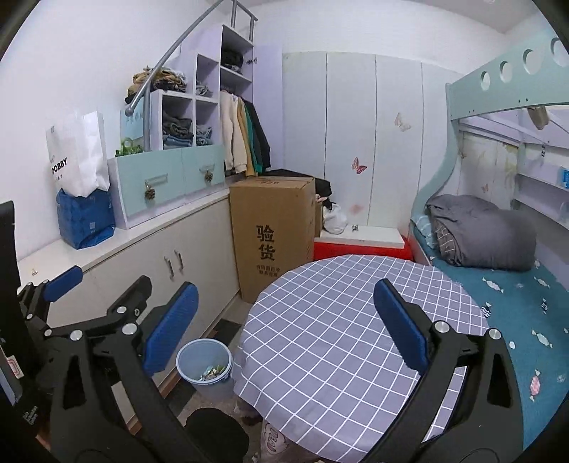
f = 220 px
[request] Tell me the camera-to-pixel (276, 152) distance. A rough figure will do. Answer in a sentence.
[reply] The estimated depth of pixel (276, 152) from the camera is 1.7 m.
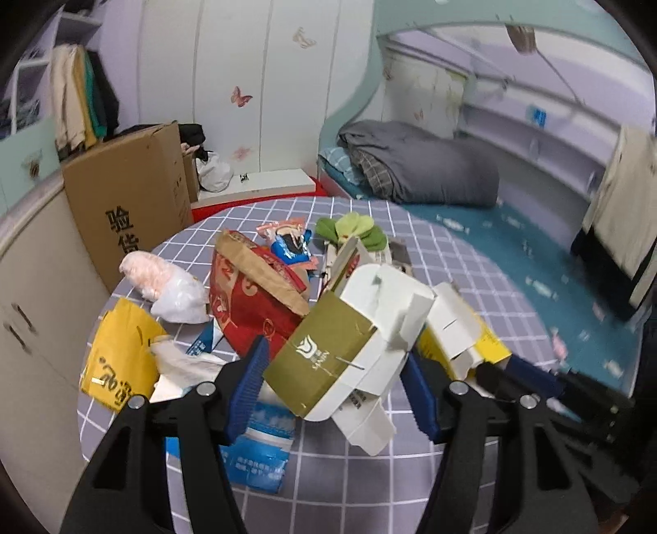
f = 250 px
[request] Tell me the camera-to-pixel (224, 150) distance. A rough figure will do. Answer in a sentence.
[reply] The estimated depth of pixel (224, 150) from the camera is 1.2 m.
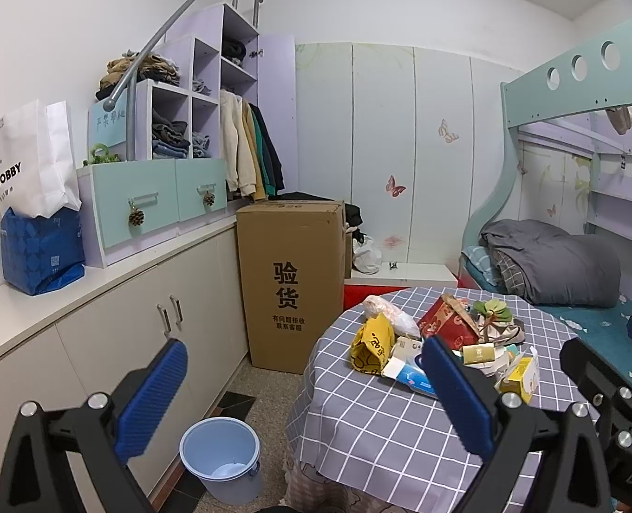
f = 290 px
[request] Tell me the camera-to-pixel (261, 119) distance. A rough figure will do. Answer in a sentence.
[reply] The estimated depth of pixel (261, 119) from the camera is 1.5 m.
